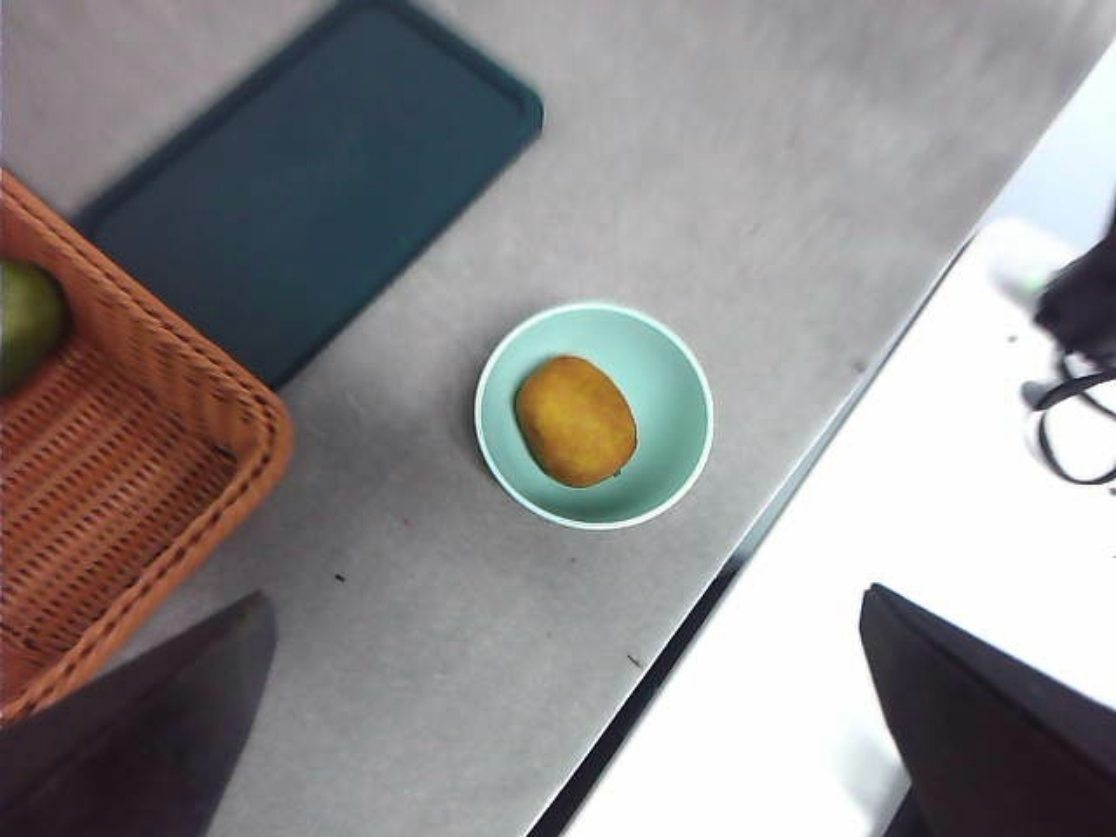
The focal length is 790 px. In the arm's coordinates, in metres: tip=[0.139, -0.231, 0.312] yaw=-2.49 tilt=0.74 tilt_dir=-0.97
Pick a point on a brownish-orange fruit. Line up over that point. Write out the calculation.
Brownish-orange fruit: at (571, 410)
Where the gripper would land: (548, 700)
Offset right in the picture: about 0.011 m
Offset up in the picture: about 0.138 m
Picture right, in the arm's axes = (cos(yaw), sin(yaw)) = (cos(-2.49), sin(-2.49)) = (-0.795, -0.606)
Picture up, in the arm's axes = (-sin(yaw), cos(yaw)) = (0.606, -0.795)
Move = offset right * picture right + offset up * picture up = 0.011 * (-0.795, -0.606) + 0.138 * (0.606, -0.795) = (0.075, -0.116) m
New position = tip + move = (0.139, -0.231) + (0.075, -0.116) = (0.214, -0.347) m
Length of the move = sqrt(0.075^2 + (-0.116)^2) = 0.138 m
Lined up before moving (within 0.02 m)? 0.138 >= 0.02, so no
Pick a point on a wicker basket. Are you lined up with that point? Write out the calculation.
Wicker basket: at (142, 443)
Where the gripper would land: (548, 700)
Offset right in the picture: about -0.213 m
Offset up in the picture: about 0.127 m
Picture right, in the arm's axes = (cos(yaw), sin(yaw)) = (cos(-2.49), sin(-2.49)) = (-0.795, -0.606)
Picture up, in the arm's axes = (-sin(yaw), cos(yaw)) = (0.606, -0.795)
Move = offset right * picture right + offset up * picture up = -0.213 * (-0.795, -0.606) + 0.127 * (0.606, -0.795) = (0.246, 0.028) m
New position = tip + move = (0.139, -0.231) + (0.246, 0.028) = (0.385, -0.203) m
Length of the move = sqrt(0.246^2 + 0.028^2) = 0.248 m
Lined up (within 0.02 m)? 0.248 >= 0.02, so no
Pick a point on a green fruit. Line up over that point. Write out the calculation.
Green fruit: at (32, 306)
Where the gripper would land: (548, 700)
Offset right in the picture: about -0.256 m
Offset up in the picture: about 0.182 m
Picture right, in the arm's axes = (cos(yaw), sin(yaw)) = (cos(-2.49), sin(-2.49)) = (-0.795, -0.606)
Picture up, in the arm's axes = (-sin(yaw), cos(yaw)) = (0.606, -0.795)
Move = offset right * picture right + offset up * picture up = -0.256 * (-0.795, -0.606) + 0.182 * (0.606, -0.795) = (0.314, 0.010) m
New position = tip + move = (0.139, -0.231) + (0.314, 0.010) = (0.453, -0.221) m
Length of the move = sqrt(0.314^2 + 0.010^2) = 0.314 m
Lined up before moving (within 0.02 m)? 0.314 >= 0.02, so no
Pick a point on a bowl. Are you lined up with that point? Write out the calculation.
Bowl: at (649, 361)
Where the gripper would land: (548, 700)
Offset right in the picture: about 0.054 m
Offset up in the picture: about 0.173 m
Picture right, in the arm's axes = (cos(yaw), sin(yaw)) = (cos(-2.49), sin(-2.49)) = (-0.795, -0.606)
Picture up, in the arm's axes = (-sin(yaw), cos(yaw)) = (0.606, -0.795)
Move = offset right * picture right + offset up * picture up = 0.054 * (-0.795, -0.606) + 0.173 * (0.606, -0.795) = (0.062, -0.170) m
New position = tip + move = (0.139, -0.231) + (0.062, -0.170) = (0.201, -0.401) m
Length of the move = sqrt(0.062^2 + (-0.170)^2) = 0.181 m
Lined up (within 0.02 m)? 0.181 >= 0.02, so no
